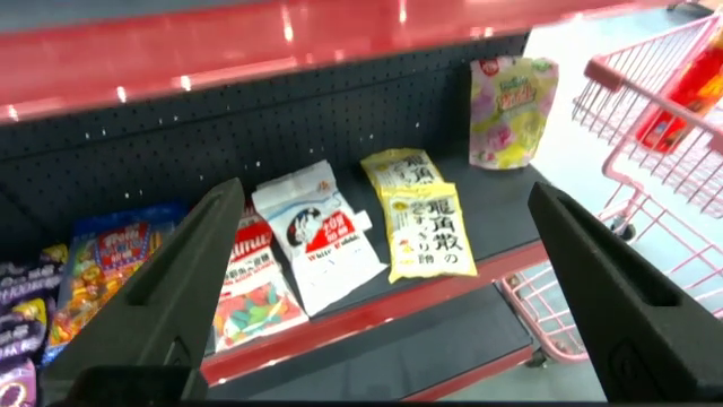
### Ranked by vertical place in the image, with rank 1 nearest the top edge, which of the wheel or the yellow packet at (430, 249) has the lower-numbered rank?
the yellow packet

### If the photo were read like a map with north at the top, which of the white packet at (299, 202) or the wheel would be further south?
the wheel

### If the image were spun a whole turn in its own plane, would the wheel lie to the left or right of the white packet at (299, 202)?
right

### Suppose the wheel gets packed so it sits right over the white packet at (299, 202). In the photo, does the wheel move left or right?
left

